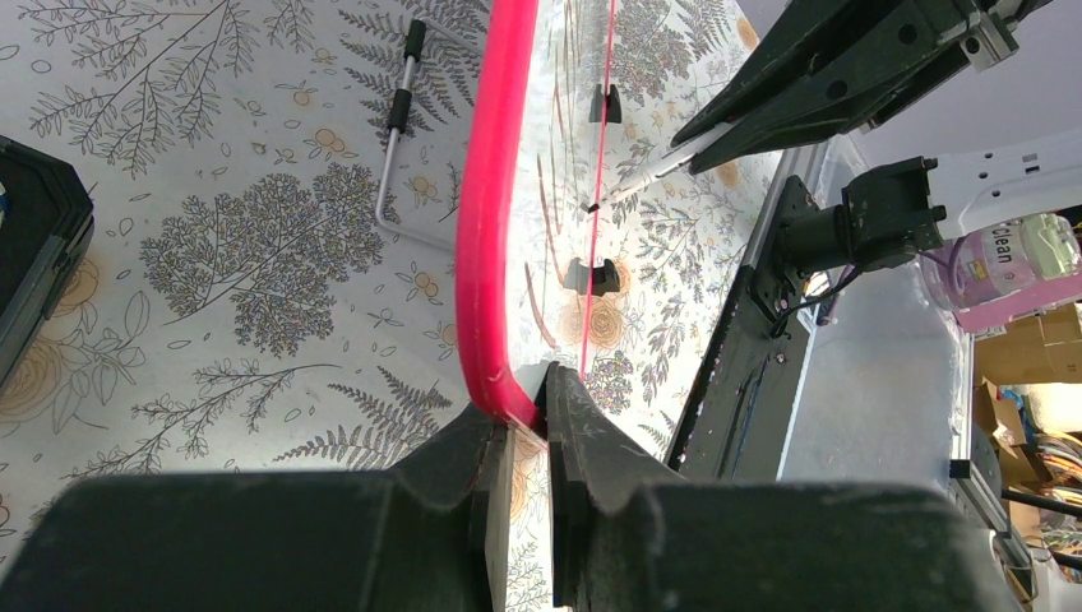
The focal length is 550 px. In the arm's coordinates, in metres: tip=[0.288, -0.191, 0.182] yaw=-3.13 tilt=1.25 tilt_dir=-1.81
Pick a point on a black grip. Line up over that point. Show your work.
Black grip: at (415, 38)
Going straight down, the gripper lands at: (340, 424)
Offset right in the image ≈ 0.016 m
Offset up in the image ≈ 0.242 m
Image right, in the arm's axes = (cos(yaw), sin(yaw)) = (cos(-3.13), sin(-3.13)) = (-1.000, -0.012)
Image up, in the arm's axes = (-sin(yaw), cos(yaw)) = (0.012, -1.000)
Move = offset right × image right + offset up × image up = 0.016 × (-1.000, -0.012) + 0.242 × (0.012, -1.000) = (-0.013, -0.242) m
Target = tip + move = (0.288, -0.191) + (-0.013, -0.242) = (0.275, -0.433) m
Length of the move = √((-0.013)² + (-0.242)²) = 0.242 m
Lined up before the move (within 0.02 m)? 0.242 ≥ 0.02, so no
